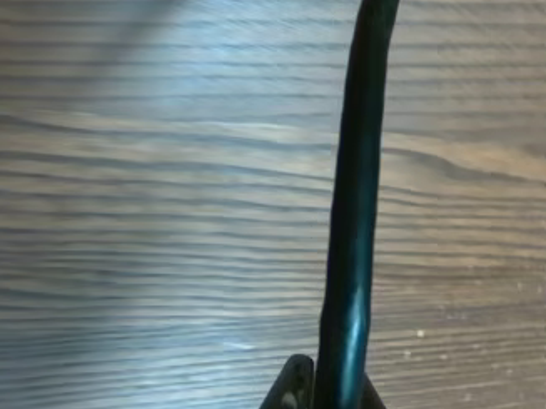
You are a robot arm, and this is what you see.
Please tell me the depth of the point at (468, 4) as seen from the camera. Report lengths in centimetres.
19.7
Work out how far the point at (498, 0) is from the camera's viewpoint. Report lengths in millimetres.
200
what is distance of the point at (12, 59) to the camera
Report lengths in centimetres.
16.4
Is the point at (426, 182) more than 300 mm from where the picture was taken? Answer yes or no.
No.
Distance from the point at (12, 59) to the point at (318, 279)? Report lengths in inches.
4.9
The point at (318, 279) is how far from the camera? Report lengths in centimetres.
21.0
